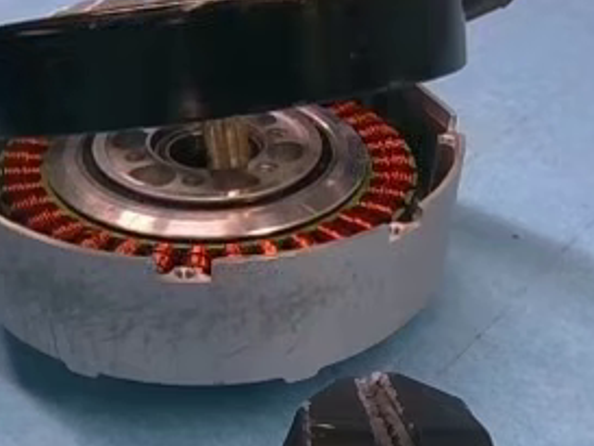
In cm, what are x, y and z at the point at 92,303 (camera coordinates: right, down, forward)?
(-3.3, 1.3, 13.5)

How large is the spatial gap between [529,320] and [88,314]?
0.291 ft

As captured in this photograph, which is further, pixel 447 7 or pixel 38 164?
pixel 38 164

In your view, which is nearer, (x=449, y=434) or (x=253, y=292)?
(x=449, y=434)

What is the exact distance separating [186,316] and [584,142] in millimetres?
145

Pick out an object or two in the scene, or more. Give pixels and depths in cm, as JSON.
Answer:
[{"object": "motor housing", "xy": [207, 277], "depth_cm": 13.2}]

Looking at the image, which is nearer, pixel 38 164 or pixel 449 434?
pixel 449 434

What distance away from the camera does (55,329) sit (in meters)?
0.140

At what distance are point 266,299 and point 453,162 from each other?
0.042m

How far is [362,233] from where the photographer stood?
13.7 centimetres

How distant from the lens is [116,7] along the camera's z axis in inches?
4.93

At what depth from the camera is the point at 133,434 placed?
144mm

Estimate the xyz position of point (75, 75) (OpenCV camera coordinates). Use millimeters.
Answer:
(-32, -21, 124)

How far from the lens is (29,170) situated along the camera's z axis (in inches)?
6.16

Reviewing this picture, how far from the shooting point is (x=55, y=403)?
14.9cm

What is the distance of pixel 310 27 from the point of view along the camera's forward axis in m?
0.121

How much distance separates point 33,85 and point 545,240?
120 millimetres

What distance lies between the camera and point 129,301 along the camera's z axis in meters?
0.133
